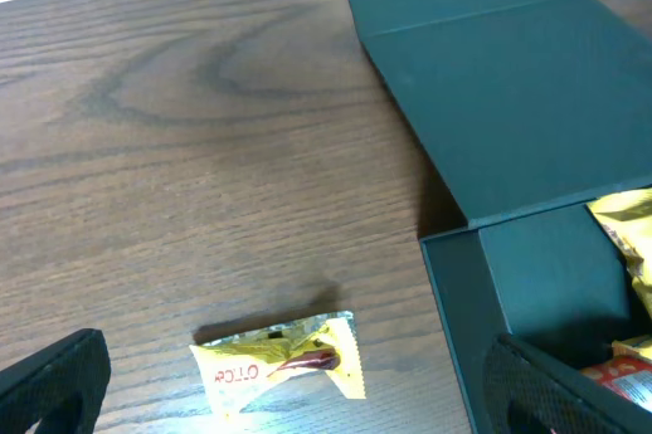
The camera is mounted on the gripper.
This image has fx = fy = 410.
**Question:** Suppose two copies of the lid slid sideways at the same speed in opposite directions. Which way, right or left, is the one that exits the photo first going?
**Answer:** right

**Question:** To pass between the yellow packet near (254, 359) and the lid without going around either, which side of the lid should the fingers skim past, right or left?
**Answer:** left

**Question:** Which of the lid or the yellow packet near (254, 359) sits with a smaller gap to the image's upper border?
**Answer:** the lid

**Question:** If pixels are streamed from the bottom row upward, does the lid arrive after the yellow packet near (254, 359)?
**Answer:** yes

